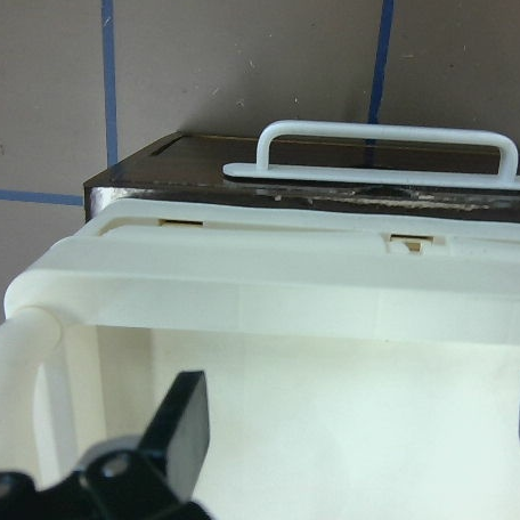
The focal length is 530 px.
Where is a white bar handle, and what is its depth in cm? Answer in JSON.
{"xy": [505, 178], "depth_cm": 34.1}
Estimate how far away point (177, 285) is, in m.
0.20
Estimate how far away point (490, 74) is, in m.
0.48
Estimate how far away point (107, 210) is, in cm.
27.5
